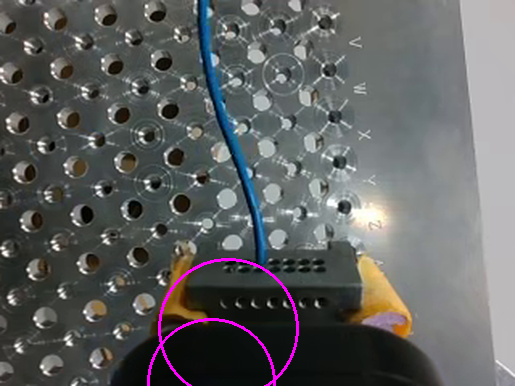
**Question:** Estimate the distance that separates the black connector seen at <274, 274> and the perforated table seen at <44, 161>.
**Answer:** 129 mm

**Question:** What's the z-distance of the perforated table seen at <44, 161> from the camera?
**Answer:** 200 mm

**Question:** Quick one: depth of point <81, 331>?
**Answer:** 201 mm

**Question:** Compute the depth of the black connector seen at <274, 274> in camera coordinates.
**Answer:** 113 mm

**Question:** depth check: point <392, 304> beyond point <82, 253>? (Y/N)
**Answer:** N

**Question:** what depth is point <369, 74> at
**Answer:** 212 mm

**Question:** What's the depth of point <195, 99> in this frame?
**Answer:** 205 mm

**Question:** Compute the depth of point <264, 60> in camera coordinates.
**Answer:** 208 mm

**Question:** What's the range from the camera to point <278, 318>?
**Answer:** 109 mm

